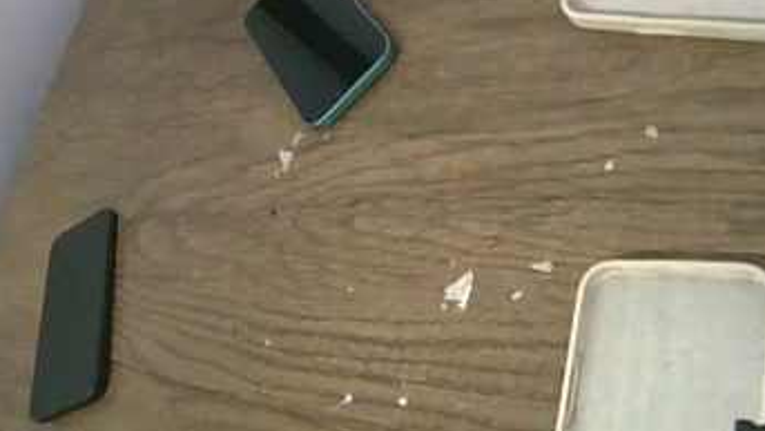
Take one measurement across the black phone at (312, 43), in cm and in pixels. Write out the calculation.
Actual size: about 7.1 cm
Opposite edges: (277, 77), (358, 0)
Apparent size = sqrt((358 - 277)^2 + (77 - 0)^2) = 112 px
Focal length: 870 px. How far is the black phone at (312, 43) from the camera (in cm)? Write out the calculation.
Distance = focal length * actual size / apparent size = 870 * 7.1 / 112 = 55.2 cm
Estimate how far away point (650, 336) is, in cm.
34.0
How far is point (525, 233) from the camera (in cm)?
40.0
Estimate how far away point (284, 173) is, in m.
0.532
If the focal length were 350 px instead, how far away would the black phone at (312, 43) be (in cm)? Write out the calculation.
Distance = focal length * actual size / apparent size = 350 * 7.1 / 112 = 22.2 cm
